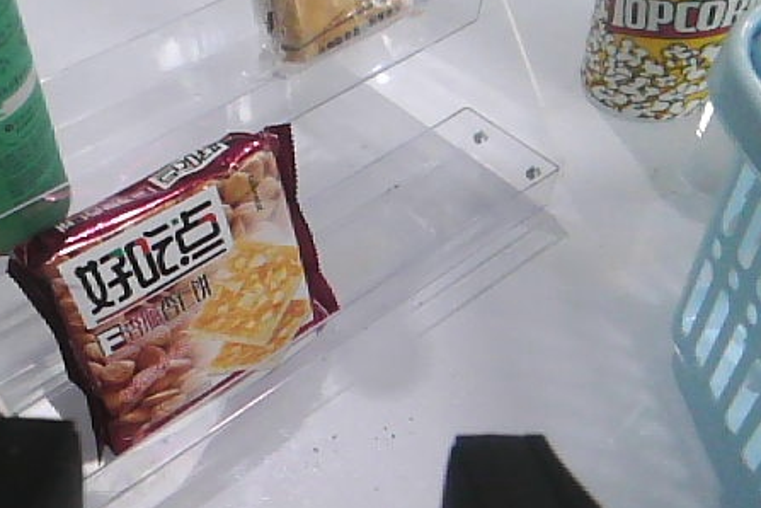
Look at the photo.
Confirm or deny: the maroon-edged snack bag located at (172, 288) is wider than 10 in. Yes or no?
No

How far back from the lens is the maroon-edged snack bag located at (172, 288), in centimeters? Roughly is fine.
38 cm

